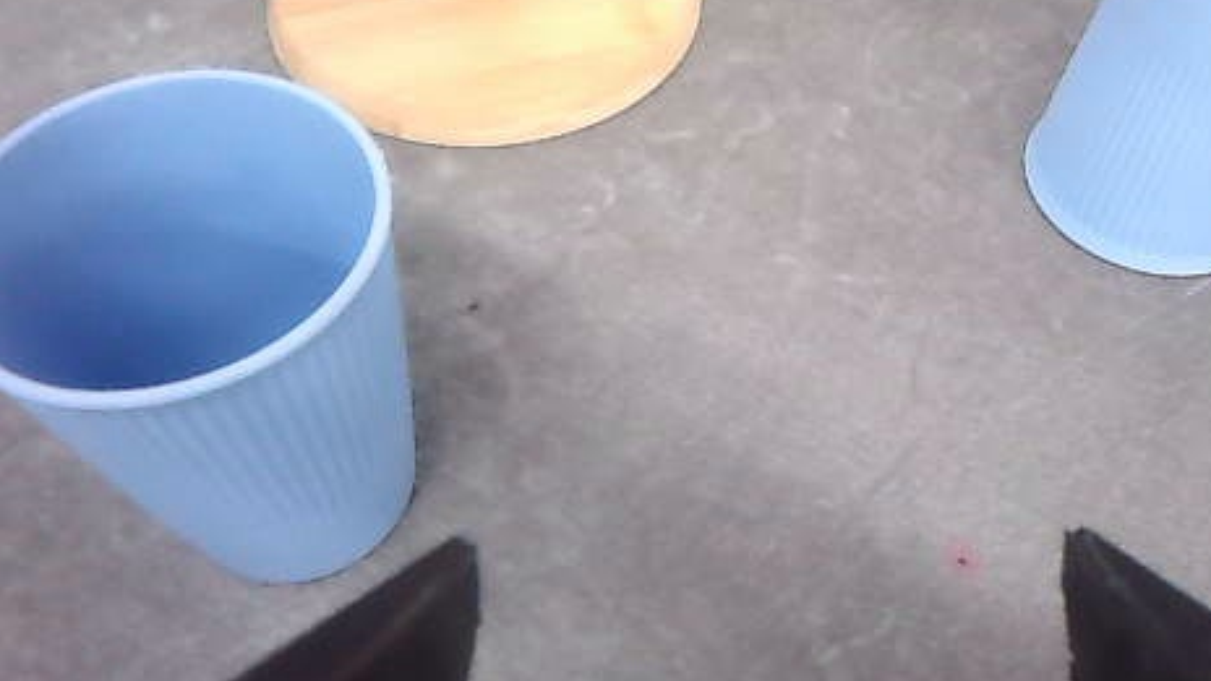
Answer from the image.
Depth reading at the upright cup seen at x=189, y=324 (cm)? 28.8 cm
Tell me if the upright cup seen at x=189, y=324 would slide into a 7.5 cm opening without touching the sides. no
